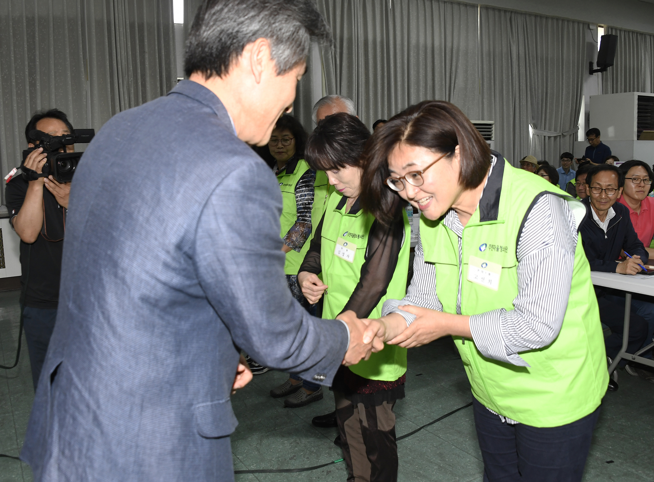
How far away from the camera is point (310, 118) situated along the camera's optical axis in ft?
22.6

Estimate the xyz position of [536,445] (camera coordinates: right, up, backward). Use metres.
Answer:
(0.49, -0.48, -1.20)

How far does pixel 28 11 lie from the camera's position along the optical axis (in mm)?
5754

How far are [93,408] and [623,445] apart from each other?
8.09ft

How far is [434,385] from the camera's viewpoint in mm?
3109

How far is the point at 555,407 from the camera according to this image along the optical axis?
1167 mm

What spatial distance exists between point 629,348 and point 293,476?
234 centimetres

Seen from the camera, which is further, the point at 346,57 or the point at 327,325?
the point at 346,57

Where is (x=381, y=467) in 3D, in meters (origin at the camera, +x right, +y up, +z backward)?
(0.18, -0.76, -1.71)

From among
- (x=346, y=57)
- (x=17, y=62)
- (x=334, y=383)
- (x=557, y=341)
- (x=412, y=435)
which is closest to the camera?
(x=557, y=341)

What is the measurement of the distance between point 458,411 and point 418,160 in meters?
1.99

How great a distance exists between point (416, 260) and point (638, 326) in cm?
245

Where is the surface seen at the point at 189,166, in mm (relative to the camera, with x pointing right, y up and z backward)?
(-194, 106, -721)

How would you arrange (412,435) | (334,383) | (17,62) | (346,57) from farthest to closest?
(346,57), (17,62), (412,435), (334,383)

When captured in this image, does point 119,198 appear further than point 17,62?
No

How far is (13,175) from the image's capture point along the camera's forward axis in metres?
2.12

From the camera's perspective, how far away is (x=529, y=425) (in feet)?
3.95

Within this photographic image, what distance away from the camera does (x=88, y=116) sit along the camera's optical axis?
19.9ft

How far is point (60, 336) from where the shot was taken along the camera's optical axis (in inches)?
33.1

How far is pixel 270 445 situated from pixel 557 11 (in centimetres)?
938

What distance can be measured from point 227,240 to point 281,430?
2.14 metres

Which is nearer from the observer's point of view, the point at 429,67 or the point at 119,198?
the point at 119,198

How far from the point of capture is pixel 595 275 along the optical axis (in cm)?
291
